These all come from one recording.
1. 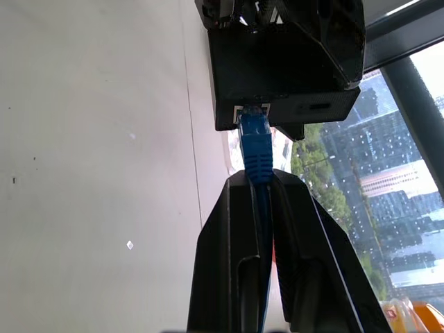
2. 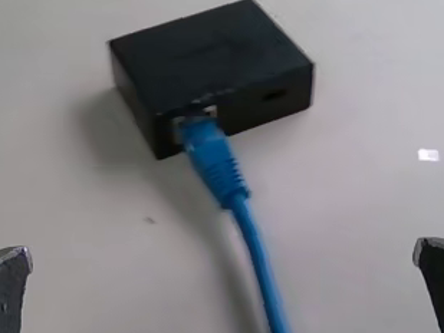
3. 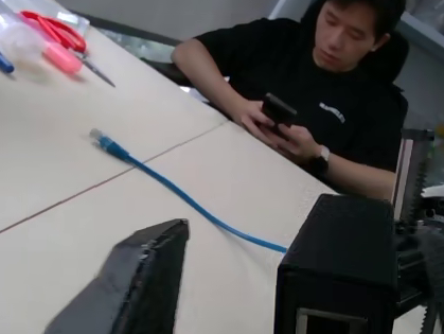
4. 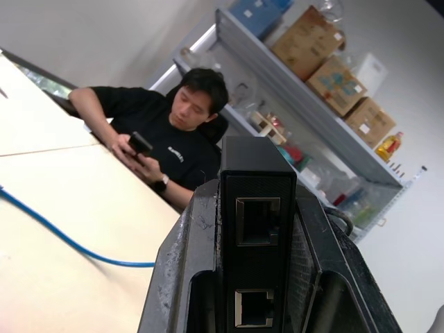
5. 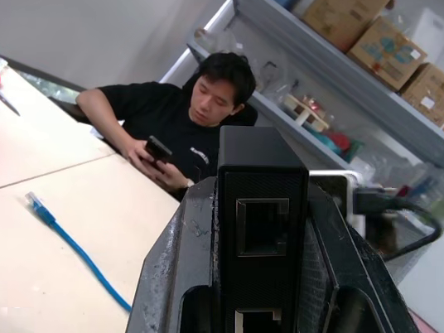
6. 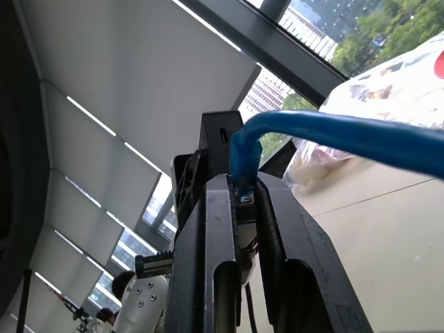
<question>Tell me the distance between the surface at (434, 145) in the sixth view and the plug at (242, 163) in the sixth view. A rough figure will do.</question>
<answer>About 47 mm.</answer>
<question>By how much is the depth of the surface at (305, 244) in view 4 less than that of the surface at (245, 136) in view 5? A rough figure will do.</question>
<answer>33 mm.</answer>
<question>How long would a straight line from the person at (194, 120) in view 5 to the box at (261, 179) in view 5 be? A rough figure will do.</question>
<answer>About 1042 mm.</answer>
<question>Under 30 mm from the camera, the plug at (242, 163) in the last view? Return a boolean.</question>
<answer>False</answer>
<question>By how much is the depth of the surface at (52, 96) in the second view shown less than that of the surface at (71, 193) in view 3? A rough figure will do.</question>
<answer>126 mm.</answer>
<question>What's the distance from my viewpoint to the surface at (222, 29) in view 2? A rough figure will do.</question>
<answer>About 204 mm.</answer>
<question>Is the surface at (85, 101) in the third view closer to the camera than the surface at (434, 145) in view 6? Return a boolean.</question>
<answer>False</answer>
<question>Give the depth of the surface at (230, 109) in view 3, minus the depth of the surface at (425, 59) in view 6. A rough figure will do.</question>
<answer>584 mm.</answer>
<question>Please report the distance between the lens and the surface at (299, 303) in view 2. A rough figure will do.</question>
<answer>About 140 mm.</answer>
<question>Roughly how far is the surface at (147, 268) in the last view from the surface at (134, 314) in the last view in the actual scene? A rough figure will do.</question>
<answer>About 91 mm.</answer>
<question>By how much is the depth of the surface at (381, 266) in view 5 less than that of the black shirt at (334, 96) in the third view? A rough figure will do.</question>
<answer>983 mm.</answer>
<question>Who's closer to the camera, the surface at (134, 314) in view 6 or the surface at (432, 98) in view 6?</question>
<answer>The surface at (134, 314) in view 6.</answer>
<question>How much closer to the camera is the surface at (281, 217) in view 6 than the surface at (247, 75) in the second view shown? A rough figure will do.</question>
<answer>116 mm.</answer>
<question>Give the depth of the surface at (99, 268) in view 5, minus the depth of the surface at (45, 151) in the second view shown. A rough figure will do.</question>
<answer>148 mm.</answer>
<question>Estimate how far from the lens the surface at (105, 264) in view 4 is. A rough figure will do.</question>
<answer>About 312 mm.</answer>
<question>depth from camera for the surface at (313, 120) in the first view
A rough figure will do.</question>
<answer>About 114 mm.</answer>
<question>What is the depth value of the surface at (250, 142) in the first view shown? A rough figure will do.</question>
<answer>About 89 mm.</answer>
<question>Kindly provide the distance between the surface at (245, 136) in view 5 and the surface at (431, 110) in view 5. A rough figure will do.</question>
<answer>About 1685 mm.</answer>
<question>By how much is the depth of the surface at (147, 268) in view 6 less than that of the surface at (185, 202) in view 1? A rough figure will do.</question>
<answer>121 mm.</answer>
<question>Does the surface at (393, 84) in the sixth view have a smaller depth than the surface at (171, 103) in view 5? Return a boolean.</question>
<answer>True</answer>
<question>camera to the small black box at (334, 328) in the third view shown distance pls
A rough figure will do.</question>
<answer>About 80 mm.</answer>
